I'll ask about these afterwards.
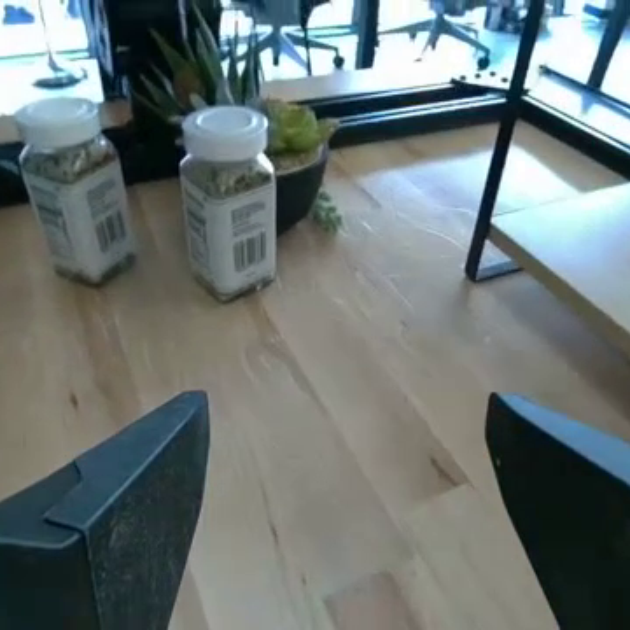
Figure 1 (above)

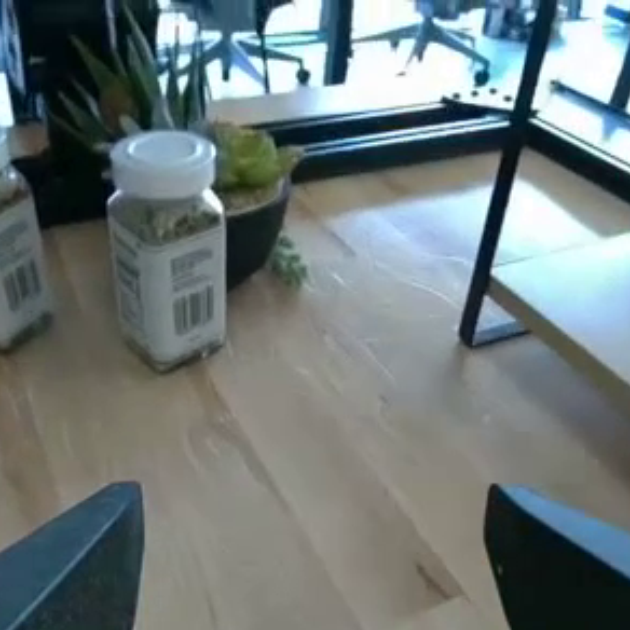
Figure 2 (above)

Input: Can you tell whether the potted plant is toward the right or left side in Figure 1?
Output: Left.
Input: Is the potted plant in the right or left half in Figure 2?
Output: Left.
